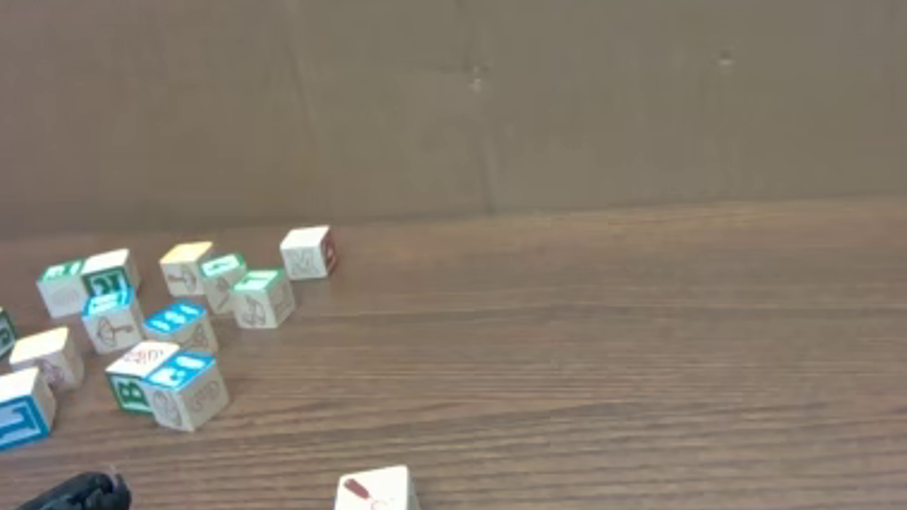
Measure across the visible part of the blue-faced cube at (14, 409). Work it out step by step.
True size ≈ 4.0 cm
Opposite edges: (5, 377), (25, 444)
Apparent size = √((25 - 5)² + (444 - 377)²) = 70 px
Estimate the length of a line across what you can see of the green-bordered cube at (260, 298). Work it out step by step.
True size ≈ 3.9 cm
Opposite edges: (233, 298), (293, 298)
Apparent size = 293 - 233 = 60 px
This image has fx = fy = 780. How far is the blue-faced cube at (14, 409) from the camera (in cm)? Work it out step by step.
Distance from the camera = focal length × true size / apparent size = 780 × 4.0 / 70 = 44.6 cm
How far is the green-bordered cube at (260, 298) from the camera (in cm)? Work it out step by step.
Distance from the camera = focal length × true size / apparent size = 780 × 3.9 / 60 = 50.7 cm
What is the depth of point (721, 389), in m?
0.407
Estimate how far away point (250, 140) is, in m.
0.671
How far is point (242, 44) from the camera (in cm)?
63.1
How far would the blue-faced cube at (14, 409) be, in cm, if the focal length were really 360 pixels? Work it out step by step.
Distance from the camera = focal length × true size / apparent size = 360 × 4.0 / 70 = 20.6 cm
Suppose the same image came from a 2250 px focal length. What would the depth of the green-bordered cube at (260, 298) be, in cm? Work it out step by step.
Distance from the camera = focal length × true size / apparent size = 2250 × 3.9 / 60 = 146.2 cm
